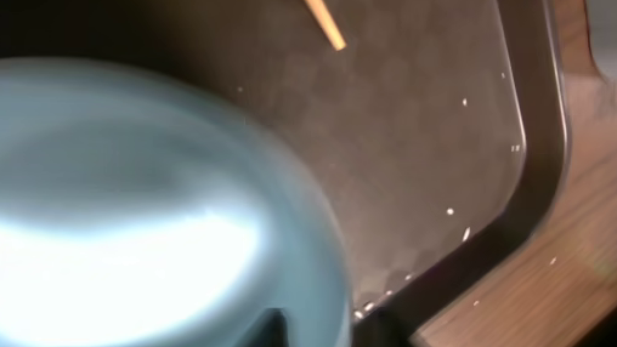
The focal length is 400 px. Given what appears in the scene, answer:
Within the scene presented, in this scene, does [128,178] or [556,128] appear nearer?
[128,178]

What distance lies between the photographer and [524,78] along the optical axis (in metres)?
0.18

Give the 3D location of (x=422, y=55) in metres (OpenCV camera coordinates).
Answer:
(0.045, -0.047, 0.157)

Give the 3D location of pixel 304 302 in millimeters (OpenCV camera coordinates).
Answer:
(-2, 53, 160)

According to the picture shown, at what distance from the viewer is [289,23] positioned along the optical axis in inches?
5.32

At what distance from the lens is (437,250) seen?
185mm

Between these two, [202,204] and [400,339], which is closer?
[400,339]

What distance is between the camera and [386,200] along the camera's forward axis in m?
0.17

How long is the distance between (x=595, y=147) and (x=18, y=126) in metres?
0.26

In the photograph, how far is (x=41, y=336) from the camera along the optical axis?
12.2 cm

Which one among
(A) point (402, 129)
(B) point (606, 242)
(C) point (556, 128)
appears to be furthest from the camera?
(B) point (606, 242)

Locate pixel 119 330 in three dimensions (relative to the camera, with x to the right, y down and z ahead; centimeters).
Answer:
(-6.2, 5.2, 13.0)

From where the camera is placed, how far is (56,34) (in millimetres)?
113

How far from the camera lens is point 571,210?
0.22 m

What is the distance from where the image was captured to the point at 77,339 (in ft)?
0.41

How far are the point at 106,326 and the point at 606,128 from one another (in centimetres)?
26.0

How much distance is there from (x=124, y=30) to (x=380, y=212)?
0.375 feet

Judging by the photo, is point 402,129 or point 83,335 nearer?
point 83,335

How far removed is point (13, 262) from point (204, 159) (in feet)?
0.20

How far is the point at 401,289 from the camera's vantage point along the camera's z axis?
0.18 meters

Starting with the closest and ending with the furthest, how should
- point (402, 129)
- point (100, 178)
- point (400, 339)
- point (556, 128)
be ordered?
point (400, 339), point (100, 178), point (402, 129), point (556, 128)

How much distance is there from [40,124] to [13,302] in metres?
0.05
